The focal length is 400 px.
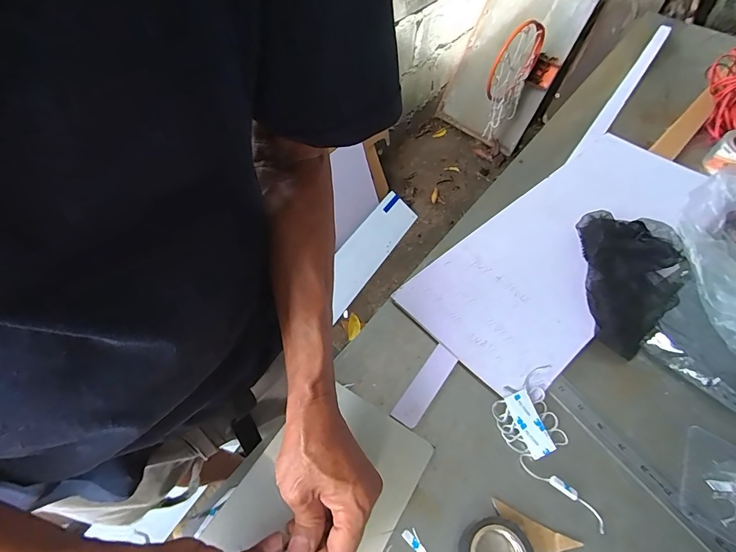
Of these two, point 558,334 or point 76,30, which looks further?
point 558,334

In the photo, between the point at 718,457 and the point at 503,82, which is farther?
the point at 503,82

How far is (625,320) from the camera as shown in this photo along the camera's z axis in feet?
1.59

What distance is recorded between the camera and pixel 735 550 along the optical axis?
365mm

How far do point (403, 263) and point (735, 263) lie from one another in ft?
3.51

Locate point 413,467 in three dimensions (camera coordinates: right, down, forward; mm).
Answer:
(44, 186, 391)

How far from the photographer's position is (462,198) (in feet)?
5.79

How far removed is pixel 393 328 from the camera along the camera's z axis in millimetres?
487

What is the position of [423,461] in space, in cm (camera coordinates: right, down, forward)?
(5.4, 18.2, 39.4)

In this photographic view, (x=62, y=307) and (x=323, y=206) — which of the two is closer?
(x=62, y=307)

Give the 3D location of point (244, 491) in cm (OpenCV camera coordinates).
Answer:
(-11.5, 19.9, 37.3)

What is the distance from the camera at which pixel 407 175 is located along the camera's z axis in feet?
6.08

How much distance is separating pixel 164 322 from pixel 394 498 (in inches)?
10.42

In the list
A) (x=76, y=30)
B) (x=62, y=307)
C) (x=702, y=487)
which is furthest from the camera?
(x=702, y=487)

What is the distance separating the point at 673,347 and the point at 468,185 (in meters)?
1.47

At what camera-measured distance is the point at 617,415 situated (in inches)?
17.29

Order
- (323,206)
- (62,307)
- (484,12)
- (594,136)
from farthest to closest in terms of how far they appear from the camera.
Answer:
(484,12)
(594,136)
(323,206)
(62,307)

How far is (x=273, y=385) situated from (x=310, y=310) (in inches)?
7.35

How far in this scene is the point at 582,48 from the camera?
5.664 ft

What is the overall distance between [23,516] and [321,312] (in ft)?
0.76

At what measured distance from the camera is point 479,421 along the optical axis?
0.42 metres

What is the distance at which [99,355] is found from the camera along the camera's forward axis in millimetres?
237

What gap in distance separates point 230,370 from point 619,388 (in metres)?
0.43
